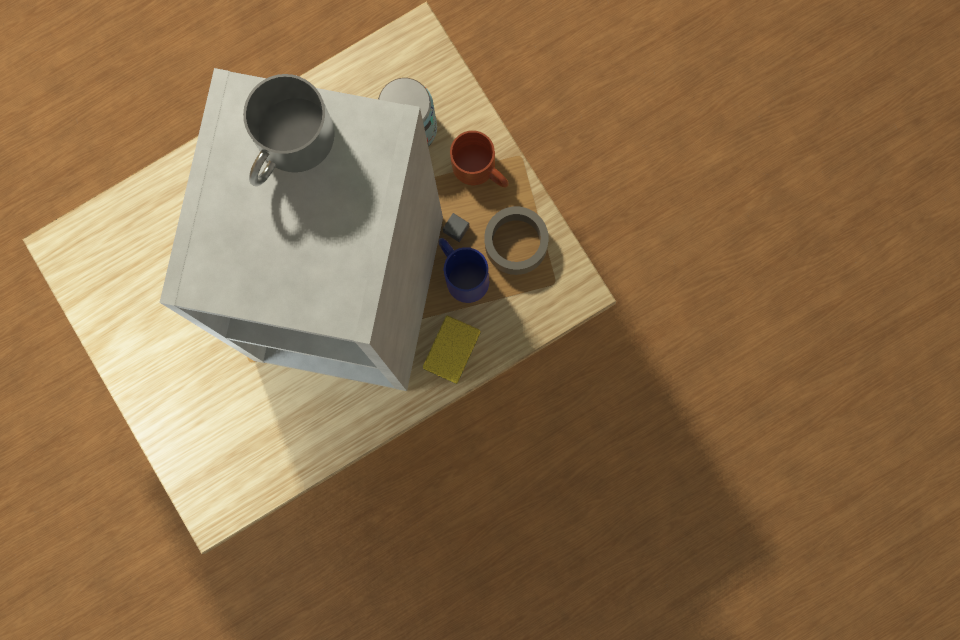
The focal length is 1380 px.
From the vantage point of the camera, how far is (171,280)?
5.193 feet

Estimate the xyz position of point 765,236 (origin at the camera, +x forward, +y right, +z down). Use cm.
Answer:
(284.4, 58.8, -17.2)

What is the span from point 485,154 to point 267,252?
700 mm

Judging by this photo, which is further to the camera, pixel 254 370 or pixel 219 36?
pixel 219 36

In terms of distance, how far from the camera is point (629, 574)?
2753mm

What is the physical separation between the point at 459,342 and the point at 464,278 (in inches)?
4.19

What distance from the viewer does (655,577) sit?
9.026 feet

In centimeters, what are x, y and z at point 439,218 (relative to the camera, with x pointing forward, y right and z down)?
(214.2, -6.3, -15.8)

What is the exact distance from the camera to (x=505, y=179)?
214.8 cm

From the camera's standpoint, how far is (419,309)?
6.904ft

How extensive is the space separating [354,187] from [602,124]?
1.374 m

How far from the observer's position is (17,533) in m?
2.786

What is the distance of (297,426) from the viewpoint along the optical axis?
2.160 metres

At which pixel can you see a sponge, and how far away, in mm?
[451,349], 2148 mm

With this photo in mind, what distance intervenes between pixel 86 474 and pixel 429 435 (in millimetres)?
701

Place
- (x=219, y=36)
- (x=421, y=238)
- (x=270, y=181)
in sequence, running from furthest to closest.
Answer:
(x=219, y=36) > (x=421, y=238) > (x=270, y=181)

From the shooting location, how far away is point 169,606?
9.057 ft

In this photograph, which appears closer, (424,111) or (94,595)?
(424,111)

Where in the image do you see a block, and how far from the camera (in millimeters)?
[456, 227], 2168 millimeters
